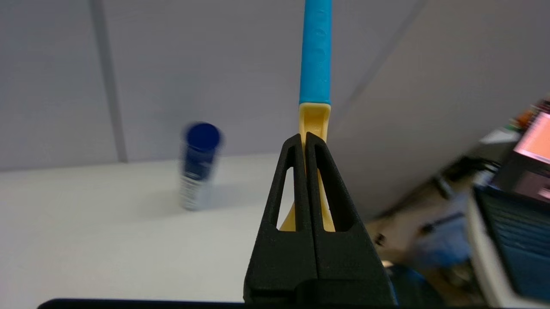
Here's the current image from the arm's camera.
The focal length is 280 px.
Input: From the camera's point of view, how much farther is pixel x=62, y=100 than pixel x=41, y=44 in cm?
Output: 6.3 cm
Input: As seen in the photo, which lies farther from the camera: pixel x=207, y=177 or pixel x=267, y=173?
Output: Pixel x=267, y=173
Input: Is the separation between pixel x=281, y=40 and the camera under 20 cm? (Y/N)
Output: N
Input: Checking: how far is pixel x=129, y=82 from my camera right now in cm?
Output: 37.7 cm
